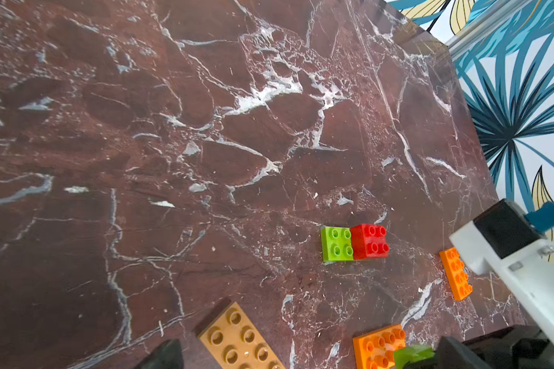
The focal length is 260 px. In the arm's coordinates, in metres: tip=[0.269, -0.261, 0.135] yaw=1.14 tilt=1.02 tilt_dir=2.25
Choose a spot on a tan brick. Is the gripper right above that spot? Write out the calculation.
Tan brick: at (244, 355)
Where the gripper would land: (210, 335)
Gap right in the image ≈ 0.025 m
Gap up in the image ≈ -0.013 m
Image right, in the arm's axes = (cos(yaw), sin(yaw)) = (cos(1.14), sin(1.14)) = (0.418, 0.909)
Image up, in the arm's axes = (-sin(yaw), cos(yaw)) = (-0.909, 0.418)
Move = gap right · image right + gap up · image up = 0.025 · (0.418, 0.909) + (-0.013) · (-0.909, 0.418) = (0.022, 0.017) m
Goal = tip + move = (0.269, -0.261) + (0.022, 0.017) = (0.291, -0.244) m
Length of the move = √(0.022² + 0.017²) = 0.028 m
Lined up (within 0.02 m)? 0.028 ≥ 0.02, so no
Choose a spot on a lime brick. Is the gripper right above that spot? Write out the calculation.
Lime brick: at (403, 359)
Where the gripper would land: (210, 335)
Gap right in the image ≈ 0.150 m
Gap up in the image ≈ -0.020 m
Image right, in the arm's axes = (cos(yaw), sin(yaw)) = (cos(1.14), sin(1.14)) = (0.418, 0.909)
Image up, in the arm's axes = (-sin(yaw), cos(yaw)) = (-0.909, 0.418)
Move = gap right · image right + gap up · image up = 0.150 · (0.418, 0.909) + (-0.020) · (-0.909, 0.418) = (0.081, 0.128) m
Goal = tip + move = (0.269, -0.261) + (0.081, 0.128) = (0.350, -0.133) m
Length of the move = √(0.081² + 0.128²) = 0.151 m
Lined up (within 0.02 m)? 0.151 ≥ 0.02, so no
